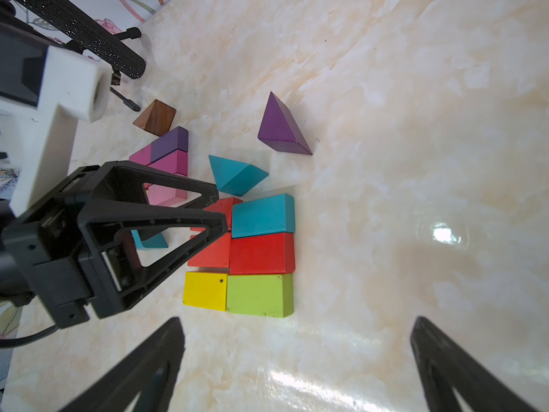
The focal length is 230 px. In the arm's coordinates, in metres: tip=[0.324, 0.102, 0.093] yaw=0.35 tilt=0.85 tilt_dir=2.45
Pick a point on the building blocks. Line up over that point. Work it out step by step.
Building blocks: pixel (261, 253)
Where the gripper would land: (357, 304)
Error right in the picture ≈ -0.076 m
Error up in the picture ≈ 0.034 m
Picture right, in the arm's axes = (cos(yaw), sin(yaw)) = (cos(0.35), sin(0.35)) = (0.939, 0.343)
Picture up, in the arm's axes = (-sin(yaw), cos(yaw)) = (-0.343, 0.939)
Move = error right × picture right + error up × picture up = -0.076 × (0.939, 0.343) + 0.034 × (-0.343, 0.939) = (-0.083, 0.006) m
Target = tip + move = (0.324, 0.102) + (-0.083, 0.006) = (0.241, 0.108) m
Distance to move = √((-0.083)² + 0.006²) = 0.083 m
Lined up to begin with (within 0.02 m)? 0.083 ≥ 0.02, so no
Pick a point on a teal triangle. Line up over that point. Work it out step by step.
Teal triangle: pixel (238, 175)
Where the gripper would land: (357, 304)
Error right in the picture ≈ -0.092 m
Error up in the picture ≈ 0.097 m
Picture right, in the arm's axes = (cos(yaw), sin(yaw)) = (cos(0.35), sin(0.35)) = (0.939, 0.343)
Picture up, in the arm's axes = (-sin(yaw), cos(yaw)) = (-0.343, 0.939)
Move = error right × picture right + error up × picture up = -0.092 × (0.939, 0.343) + 0.097 × (-0.343, 0.939) = (-0.120, 0.060) m
Target = tip + move = (0.324, 0.102) + (-0.120, 0.060) = (0.204, 0.162) m
Distance to move = √((-0.120)² + 0.060²) = 0.134 m
Lined up to begin with (within 0.02 m)? 0.134 ≥ 0.02, so no
